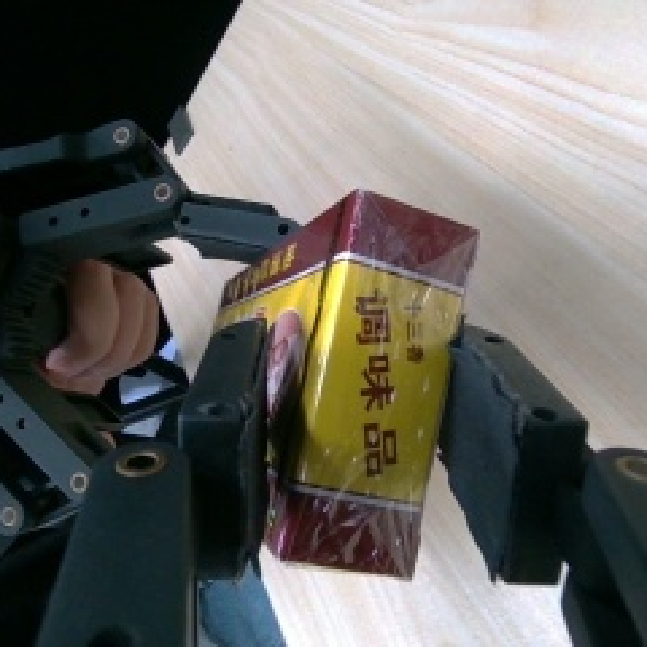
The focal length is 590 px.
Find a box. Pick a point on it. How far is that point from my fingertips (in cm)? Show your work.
Where the fingertips would meet: pixel (342, 368), depth: about 11.2 cm
Box: pixel (354, 289), depth: about 8.7 cm
Ahead = object depth - fingertip depth = 8.7 - 11.2 = -2.5 cm
Right of the fingertips: about 0.0 cm
Down from the fingertips: about -1.4 cm
Straight-line distance = sqrt(ahead^2 + right^2 + down^2) = sqrt((-2.5)^2 + 0.0^2 + (-1.4)^2) = 2.9 cm
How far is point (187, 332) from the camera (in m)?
0.36
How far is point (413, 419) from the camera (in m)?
0.09
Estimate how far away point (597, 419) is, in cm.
16.4
